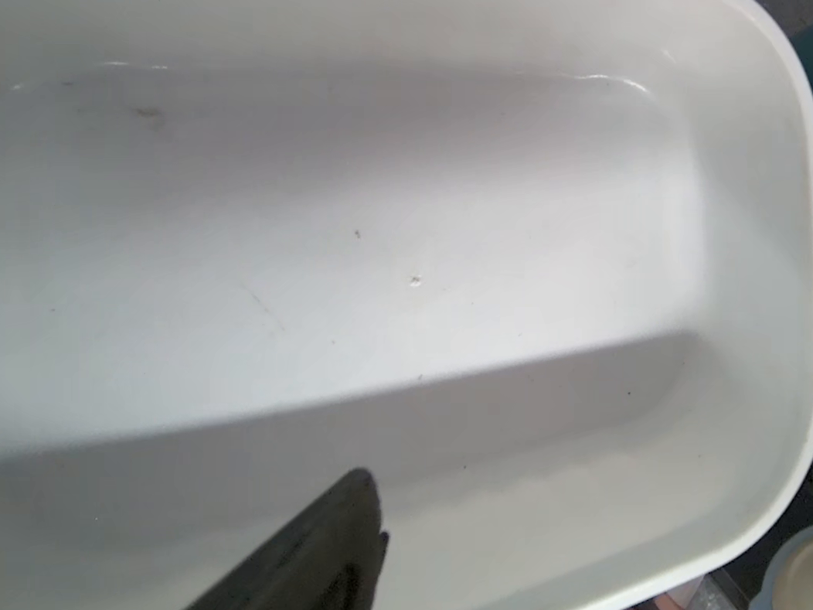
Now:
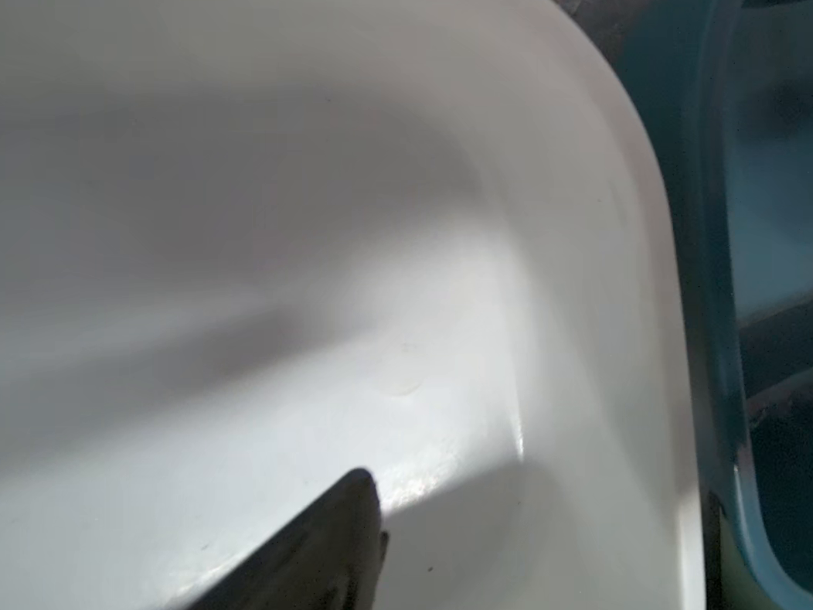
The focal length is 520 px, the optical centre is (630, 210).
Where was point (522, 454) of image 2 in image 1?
[688, 325]
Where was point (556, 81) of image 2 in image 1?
[768, 57]
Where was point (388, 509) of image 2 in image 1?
[610, 340]
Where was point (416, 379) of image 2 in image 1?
[633, 259]
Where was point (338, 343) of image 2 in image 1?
[596, 225]
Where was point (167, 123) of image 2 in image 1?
[538, 85]
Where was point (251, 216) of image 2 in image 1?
[566, 141]
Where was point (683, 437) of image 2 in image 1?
out of view
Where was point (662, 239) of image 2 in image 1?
out of view
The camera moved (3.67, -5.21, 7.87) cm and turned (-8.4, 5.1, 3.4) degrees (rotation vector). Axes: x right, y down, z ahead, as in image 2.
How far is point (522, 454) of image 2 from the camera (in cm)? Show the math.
Match in image 1: (688, 325)
Lens distortion: small, but non-square pixels can throw off triangulation
Estimated depth: about 14.6 cm
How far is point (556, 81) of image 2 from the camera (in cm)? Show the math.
Match in image 1: (768, 57)
Lens distortion: small, but non-square pixels can throw off triangulation
Estimated depth: about 7.9 cm
